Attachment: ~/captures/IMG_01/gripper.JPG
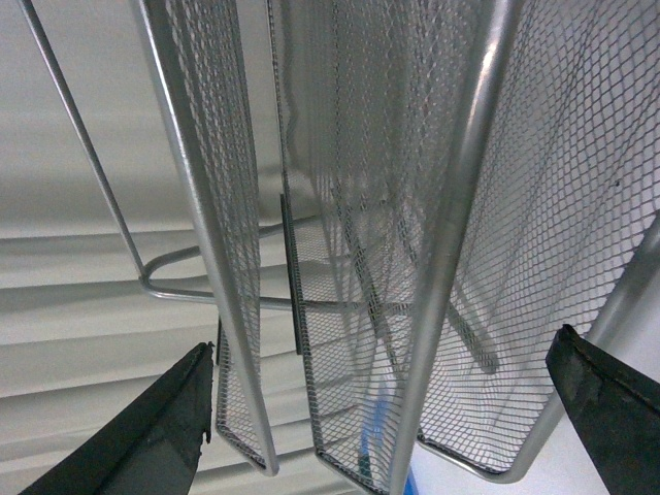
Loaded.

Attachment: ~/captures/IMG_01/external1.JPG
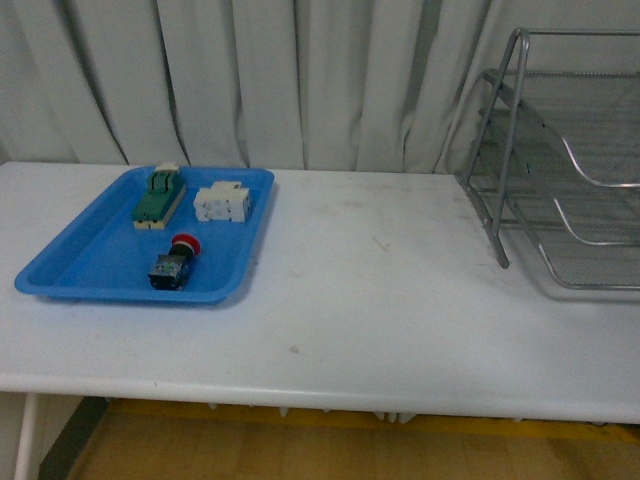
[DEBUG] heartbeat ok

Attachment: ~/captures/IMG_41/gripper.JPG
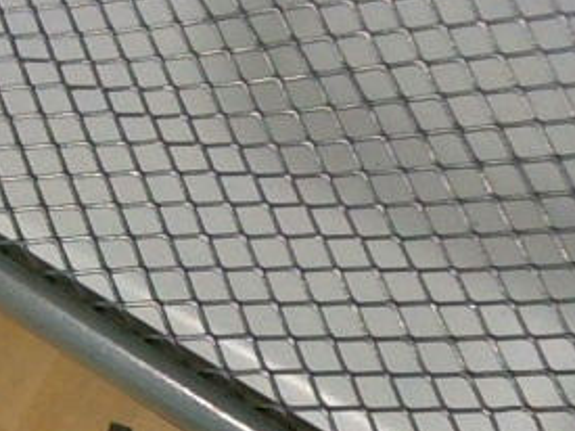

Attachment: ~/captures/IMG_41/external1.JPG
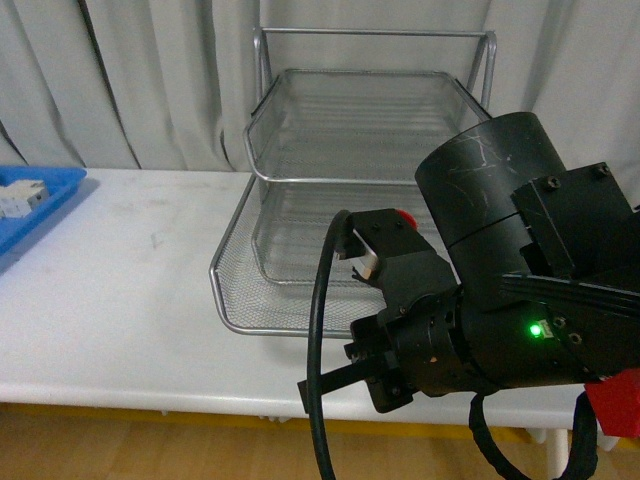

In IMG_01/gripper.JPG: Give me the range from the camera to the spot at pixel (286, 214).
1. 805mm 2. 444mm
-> 2
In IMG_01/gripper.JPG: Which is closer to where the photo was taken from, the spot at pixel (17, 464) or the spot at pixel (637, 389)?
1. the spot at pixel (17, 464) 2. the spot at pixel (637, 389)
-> 2
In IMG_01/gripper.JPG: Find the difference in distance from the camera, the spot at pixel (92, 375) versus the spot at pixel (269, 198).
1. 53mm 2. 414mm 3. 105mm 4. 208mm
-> 3
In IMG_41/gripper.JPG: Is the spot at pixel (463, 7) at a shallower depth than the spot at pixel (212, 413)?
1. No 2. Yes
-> 1
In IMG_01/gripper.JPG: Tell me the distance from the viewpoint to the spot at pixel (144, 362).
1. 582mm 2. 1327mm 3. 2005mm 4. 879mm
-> 1
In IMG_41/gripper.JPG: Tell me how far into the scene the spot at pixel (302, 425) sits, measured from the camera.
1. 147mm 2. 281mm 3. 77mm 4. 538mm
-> 3
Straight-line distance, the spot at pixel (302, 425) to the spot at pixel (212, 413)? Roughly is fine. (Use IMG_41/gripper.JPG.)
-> 9mm.
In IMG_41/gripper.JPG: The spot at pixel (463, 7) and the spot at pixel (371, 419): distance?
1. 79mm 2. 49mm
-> 2
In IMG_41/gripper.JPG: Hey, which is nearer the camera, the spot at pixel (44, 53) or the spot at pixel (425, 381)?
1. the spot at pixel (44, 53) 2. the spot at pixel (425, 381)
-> 2
